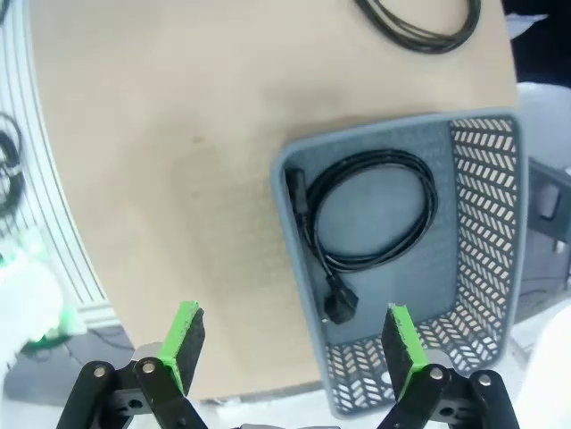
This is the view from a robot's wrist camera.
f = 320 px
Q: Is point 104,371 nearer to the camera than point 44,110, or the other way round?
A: Closer: point 104,371
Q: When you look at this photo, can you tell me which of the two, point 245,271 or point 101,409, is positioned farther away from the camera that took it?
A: It would be point 245,271.
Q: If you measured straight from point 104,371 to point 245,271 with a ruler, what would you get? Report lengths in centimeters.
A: Estimated: 30.2 cm.
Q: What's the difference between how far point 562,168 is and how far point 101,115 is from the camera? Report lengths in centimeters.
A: 91.6 cm.
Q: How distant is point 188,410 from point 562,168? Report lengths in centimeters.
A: Around 189.8 cm, point to point.
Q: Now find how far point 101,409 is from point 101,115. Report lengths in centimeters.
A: approx 33.3 cm
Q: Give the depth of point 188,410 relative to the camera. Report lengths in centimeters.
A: 7.5 cm or so.
